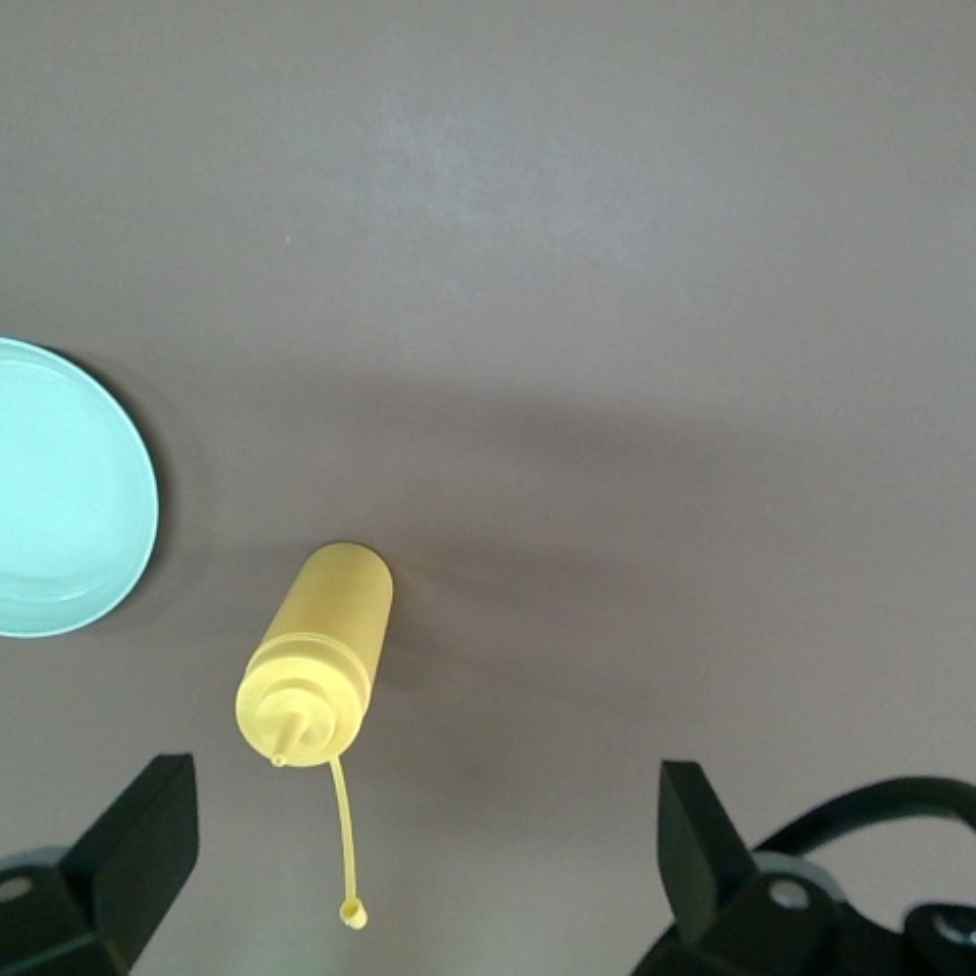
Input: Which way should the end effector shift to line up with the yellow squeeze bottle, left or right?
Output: From the hand's current position, the yellow squeeze bottle is to the left.
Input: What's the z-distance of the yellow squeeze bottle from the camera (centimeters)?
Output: Seen from the camera, the yellow squeeze bottle lies at a depth of 37.6 cm.
